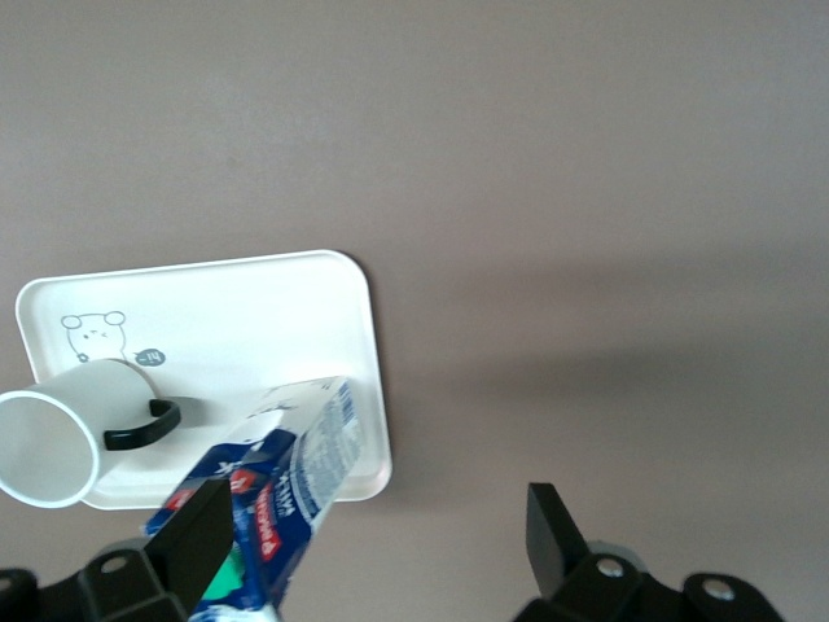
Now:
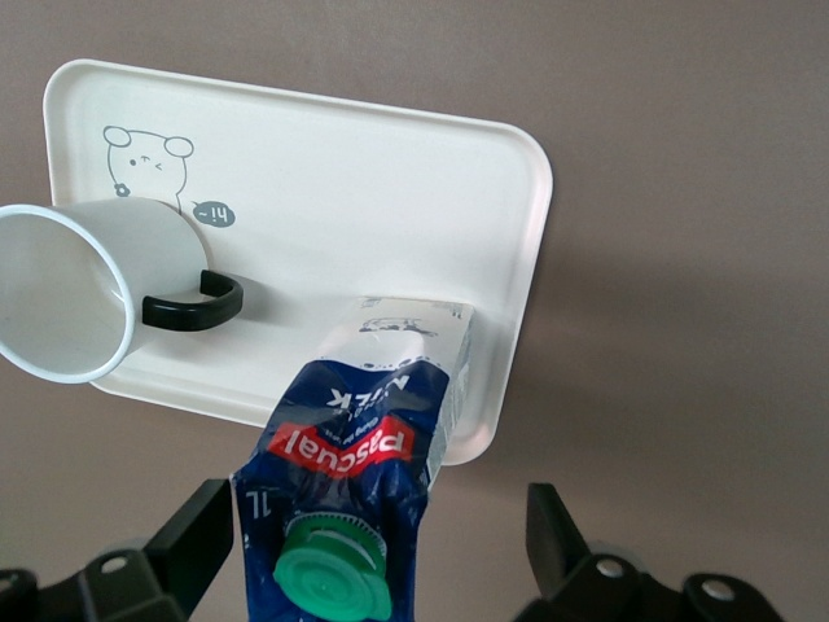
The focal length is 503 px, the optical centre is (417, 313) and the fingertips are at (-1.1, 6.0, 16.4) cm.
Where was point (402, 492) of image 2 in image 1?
[235, 512]
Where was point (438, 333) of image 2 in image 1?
[299, 406]
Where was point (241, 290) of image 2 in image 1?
[178, 407]
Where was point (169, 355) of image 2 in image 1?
[143, 468]
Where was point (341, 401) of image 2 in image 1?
[225, 468]
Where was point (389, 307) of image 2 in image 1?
[279, 393]
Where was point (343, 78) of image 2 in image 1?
[213, 247]
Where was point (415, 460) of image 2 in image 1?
[248, 491]
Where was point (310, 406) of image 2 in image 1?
[202, 476]
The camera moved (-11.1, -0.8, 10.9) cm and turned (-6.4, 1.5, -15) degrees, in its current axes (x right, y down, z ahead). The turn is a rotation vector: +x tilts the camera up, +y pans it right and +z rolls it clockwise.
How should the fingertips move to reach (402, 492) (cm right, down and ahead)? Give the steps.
In image 1: (235, 512)
Lens distortion: small
Corrected for the turn = (235, 512) rotated by (6.4, -1.5, 15) degrees = (189, 398)
Parallax in x = 189 - 402 = -213 px
Pixels from centre = 189 - 417 = -228 px
Depth = (focal length * move right - pixels from centre * move ahead) / parallax = (503 * (-11.1) - (-228) * 10.9) / (-213) = (-5583.3 - (-2485.2)) / (-213) = -3098.1 / (-213) = 14.5 cm
Right of the camera = (x - centre x) * depth / focal length = (402 - 417) * 14.5 / 503 = -0.4 cm
Down from the camera = (y - centre y) * depth / focal length = (492 - 313) * 14.5 / 503 = 5.2 cm
Offset = (right, down, depth) - fingertips = (-0.4, 5.2, 14.5) - (-1.1, 6.0, 16.4) = (0.7, -0.8, -1.9) cm
Would the fingertips close on that exact spot? yes
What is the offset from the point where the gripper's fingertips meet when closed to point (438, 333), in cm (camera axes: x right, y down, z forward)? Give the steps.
In image 1: (299, 406)
Lens distortion: small
Corrected for the turn = (299, 406) rotated by (6.4, -1.5, 15) degrees = (274, 315)
Parallax in x = 274 - 438 = -164 px
Pixels from centre = 274 - 417 = -143 px
Depth = (focal length * move right - pixels from centre * move ahead) / parallax = (503 * (-11.1) - (-143) * 10.9) / (-164) = (-5583.3 - (-1558.7)) / (-164) = -4024.6 / (-164) = 24.5 cm
Right of the camera = (x - centre x) * depth / focal length = (438 - 417) * 24.5 / 503 = 1.0 cm
Down from the camera = (y - centre y) * depth / focal length = (333 - 313) * 24.5 / 503 = 1.0 cm
Offset = (right, down, depth) - fingertips = (1.0, 1.0, 24.5) - (-1.1, 6.0, 16.4) = (2.1, -5.0, 8.1) cm
Would the fingertips close on that exact spot? no
